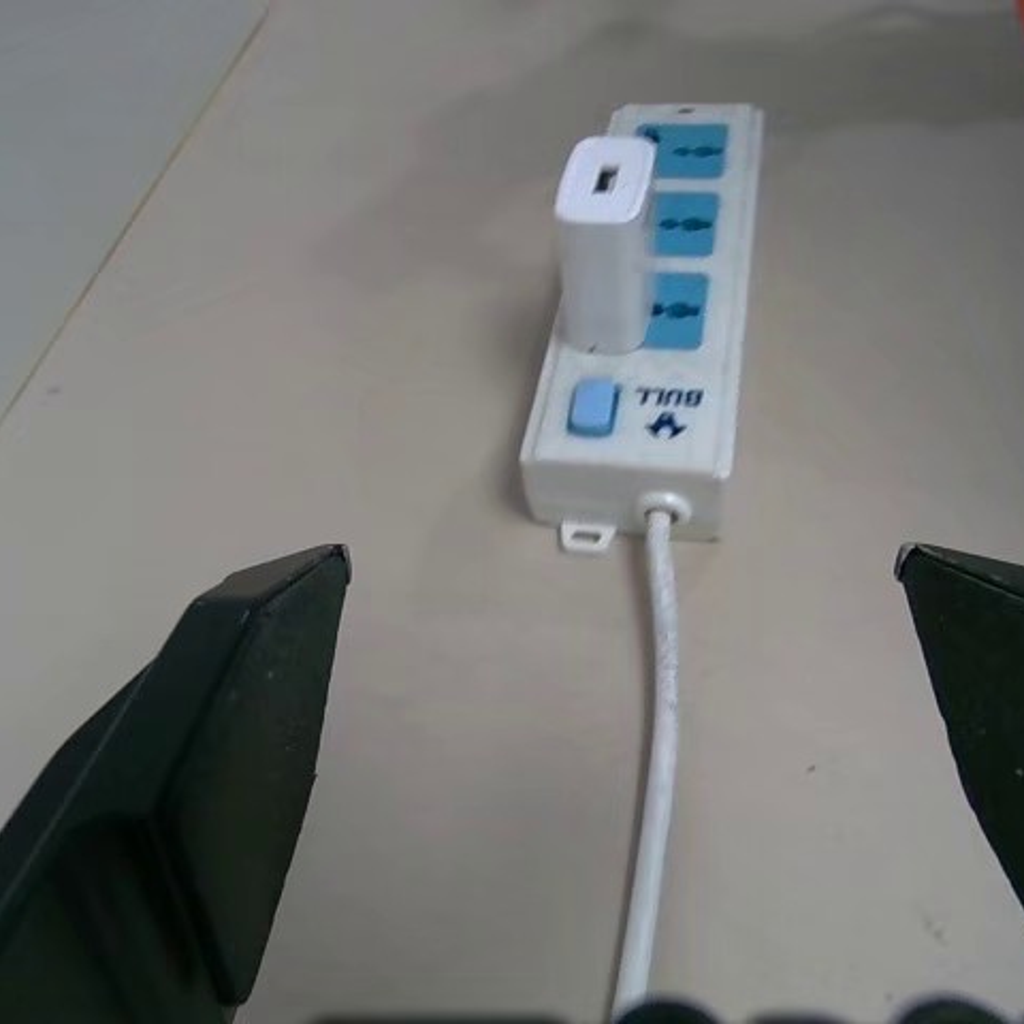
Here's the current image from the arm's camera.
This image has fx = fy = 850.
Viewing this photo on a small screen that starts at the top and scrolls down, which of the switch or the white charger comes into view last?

The switch

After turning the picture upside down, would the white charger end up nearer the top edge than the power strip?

No

